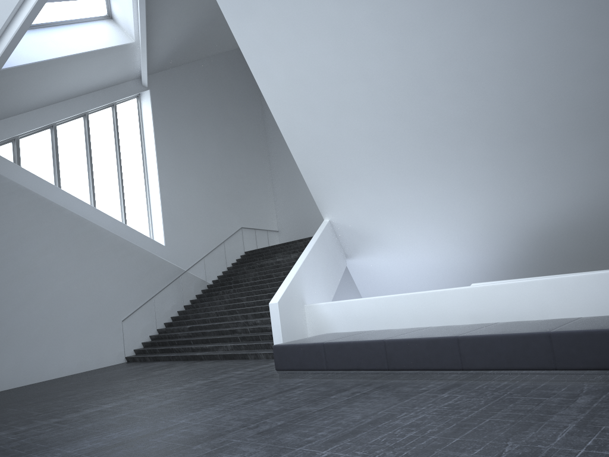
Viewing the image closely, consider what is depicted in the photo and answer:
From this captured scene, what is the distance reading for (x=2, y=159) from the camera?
13791 millimetres

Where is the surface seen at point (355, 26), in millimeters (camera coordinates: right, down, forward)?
(1032, -4098, 10704)

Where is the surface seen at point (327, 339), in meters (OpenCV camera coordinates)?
(0.39, 1.85, 8.78)

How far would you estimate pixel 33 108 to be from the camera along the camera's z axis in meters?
14.8

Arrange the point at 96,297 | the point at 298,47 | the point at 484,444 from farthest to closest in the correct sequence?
the point at 96,297 → the point at 298,47 → the point at 484,444

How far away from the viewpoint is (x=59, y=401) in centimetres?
970

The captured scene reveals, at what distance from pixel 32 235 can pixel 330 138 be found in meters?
8.42

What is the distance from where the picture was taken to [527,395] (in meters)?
5.59

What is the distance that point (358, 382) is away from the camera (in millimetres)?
7615

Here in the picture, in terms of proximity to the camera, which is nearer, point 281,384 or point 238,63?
point 281,384

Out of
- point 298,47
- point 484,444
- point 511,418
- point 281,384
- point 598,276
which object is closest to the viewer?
point 484,444

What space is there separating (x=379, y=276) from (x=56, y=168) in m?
11.4

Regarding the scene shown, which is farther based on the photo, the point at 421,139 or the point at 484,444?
the point at 421,139

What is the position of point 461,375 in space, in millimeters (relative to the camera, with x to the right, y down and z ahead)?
(2029, 1906, 6829)

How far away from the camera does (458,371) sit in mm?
6829

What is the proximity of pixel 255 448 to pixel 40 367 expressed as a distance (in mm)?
11034

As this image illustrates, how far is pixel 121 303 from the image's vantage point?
16593mm

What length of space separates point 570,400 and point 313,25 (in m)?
8.84

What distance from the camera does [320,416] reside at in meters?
5.85

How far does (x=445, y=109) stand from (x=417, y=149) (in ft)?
5.29

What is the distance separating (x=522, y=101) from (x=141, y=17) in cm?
1050

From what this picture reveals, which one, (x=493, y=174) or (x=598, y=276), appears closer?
(x=598, y=276)

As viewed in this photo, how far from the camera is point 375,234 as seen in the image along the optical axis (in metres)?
17.0
